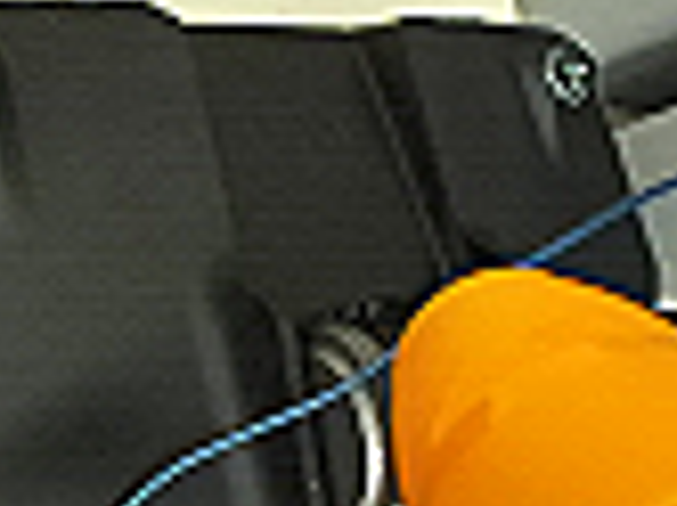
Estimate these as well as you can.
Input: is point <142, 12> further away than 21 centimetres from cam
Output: Yes.
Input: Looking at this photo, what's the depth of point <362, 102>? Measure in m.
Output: Maybe 0.622 metres.
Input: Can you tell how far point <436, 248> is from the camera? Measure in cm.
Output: The depth is 59.5 centimetres.
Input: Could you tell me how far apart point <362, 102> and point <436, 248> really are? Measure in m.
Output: Best guess: 0.138 metres.
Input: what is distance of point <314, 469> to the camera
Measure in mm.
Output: It's 412 millimetres away.
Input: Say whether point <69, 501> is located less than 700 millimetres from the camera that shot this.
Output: Yes.
